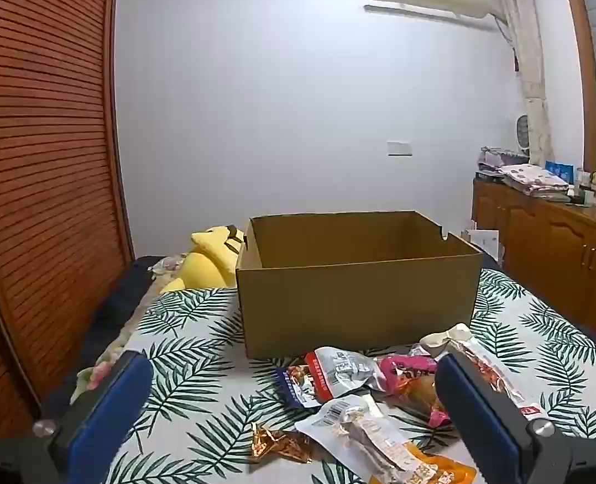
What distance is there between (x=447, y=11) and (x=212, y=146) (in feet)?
6.31

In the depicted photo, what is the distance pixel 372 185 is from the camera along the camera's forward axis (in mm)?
2207

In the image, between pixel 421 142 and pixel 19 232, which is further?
pixel 421 142

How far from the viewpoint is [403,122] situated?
6.830 feet

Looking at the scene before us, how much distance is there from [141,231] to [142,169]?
42.8 cm

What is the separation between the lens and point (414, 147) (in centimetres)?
213.8

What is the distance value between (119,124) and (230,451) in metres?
2.26

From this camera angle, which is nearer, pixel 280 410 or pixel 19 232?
pixel 280 410

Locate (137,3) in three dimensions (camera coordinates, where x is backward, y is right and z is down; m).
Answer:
(-1.702, -1.081, -1.646)

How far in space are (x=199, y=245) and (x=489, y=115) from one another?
86.89 inches

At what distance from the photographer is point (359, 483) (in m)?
0.23

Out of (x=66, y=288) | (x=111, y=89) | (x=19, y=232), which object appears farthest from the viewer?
(x=111, y=89)

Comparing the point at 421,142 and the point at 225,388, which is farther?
the point at 421,142

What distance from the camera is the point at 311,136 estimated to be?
2082 mm

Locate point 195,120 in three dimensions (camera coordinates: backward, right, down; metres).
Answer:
(-2.000, -0.649, -0.777)

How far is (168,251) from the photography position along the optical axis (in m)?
2.25

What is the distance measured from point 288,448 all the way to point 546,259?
1.82 metres

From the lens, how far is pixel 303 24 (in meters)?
1.85

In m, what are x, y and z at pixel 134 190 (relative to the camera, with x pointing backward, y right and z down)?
(-2.100, -1.105, -0.356)

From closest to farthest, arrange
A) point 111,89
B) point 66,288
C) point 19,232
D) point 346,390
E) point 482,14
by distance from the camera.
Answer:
point 346,390 → point 19,232 → point 66,288 → point 111,89 → point 482,14

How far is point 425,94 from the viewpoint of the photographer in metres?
2.03

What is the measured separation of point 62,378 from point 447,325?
35.29 inches

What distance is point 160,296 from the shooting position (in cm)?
57.3
